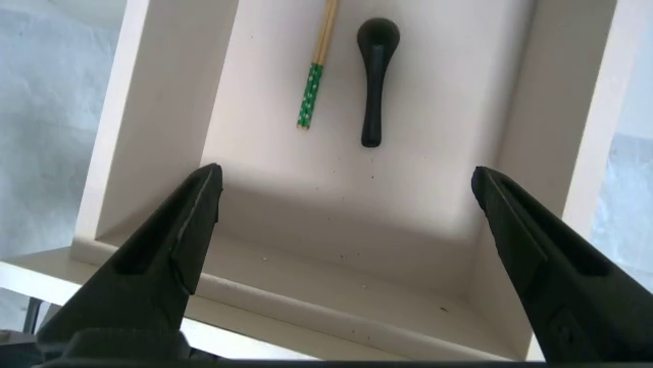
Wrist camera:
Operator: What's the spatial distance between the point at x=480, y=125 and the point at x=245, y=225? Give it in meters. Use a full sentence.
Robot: The Euclidean distance from the point at x=480, y=125 to the point at x=245, y=225 measures 0.285 meters.
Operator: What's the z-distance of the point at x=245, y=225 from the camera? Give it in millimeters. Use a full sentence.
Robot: The point at x=245, y=225 has a depth from the camera of 384 millimeters.
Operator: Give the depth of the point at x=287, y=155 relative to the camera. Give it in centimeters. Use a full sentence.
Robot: The estimated depth of the point at x=287, y=155 from the camera is 38.3 centimeters.
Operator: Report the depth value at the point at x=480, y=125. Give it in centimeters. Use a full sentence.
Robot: The point at x=480, y=125 appears at a camera distance of 36.2 centimeters.
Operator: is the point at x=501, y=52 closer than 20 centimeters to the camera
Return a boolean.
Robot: False
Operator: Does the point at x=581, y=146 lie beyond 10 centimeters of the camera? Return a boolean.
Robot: True
